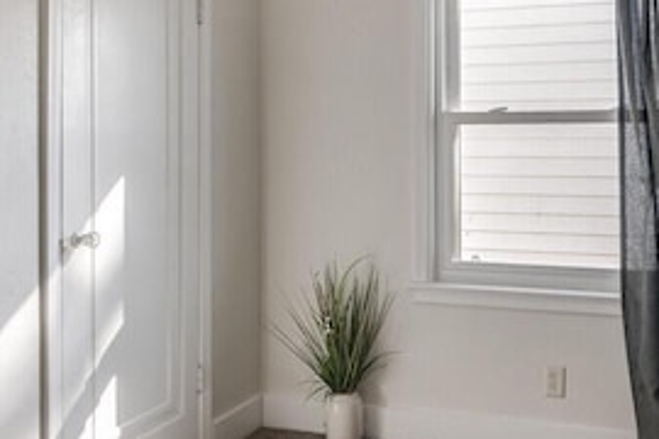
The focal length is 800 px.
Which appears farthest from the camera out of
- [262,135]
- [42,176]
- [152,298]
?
[262,135]

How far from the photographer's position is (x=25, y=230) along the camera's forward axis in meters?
2.34

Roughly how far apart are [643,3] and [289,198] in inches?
64.9

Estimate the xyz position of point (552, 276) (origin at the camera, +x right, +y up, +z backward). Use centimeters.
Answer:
(88, -22, -306)

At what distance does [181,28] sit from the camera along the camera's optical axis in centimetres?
294

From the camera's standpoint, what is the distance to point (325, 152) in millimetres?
3362

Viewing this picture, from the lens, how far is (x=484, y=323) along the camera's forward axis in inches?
124

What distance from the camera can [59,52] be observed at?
7.87ft

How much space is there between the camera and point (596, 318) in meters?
2.95

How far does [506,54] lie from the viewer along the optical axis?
3064 mm

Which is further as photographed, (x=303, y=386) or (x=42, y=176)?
(x=303, y=386)

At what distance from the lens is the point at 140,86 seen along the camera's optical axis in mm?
2760

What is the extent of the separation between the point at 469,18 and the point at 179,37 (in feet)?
3.71

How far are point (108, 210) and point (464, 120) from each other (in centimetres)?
139

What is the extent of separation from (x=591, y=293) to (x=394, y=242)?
82cm

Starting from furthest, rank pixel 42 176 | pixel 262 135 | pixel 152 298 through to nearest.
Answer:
1. pixel 262 135
2. pixel 152 298
3. pixel 42 176

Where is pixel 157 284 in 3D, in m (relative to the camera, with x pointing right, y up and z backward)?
(-0.59, -0.22, -2.92)

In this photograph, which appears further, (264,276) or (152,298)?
(264,276)

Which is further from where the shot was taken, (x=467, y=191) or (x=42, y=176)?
(x=467, y=191)

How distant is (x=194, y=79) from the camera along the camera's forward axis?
303 cm

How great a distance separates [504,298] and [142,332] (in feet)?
4.37

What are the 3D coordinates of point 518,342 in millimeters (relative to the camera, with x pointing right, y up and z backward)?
(745, -478, -3094)

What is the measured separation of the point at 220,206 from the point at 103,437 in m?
0.96
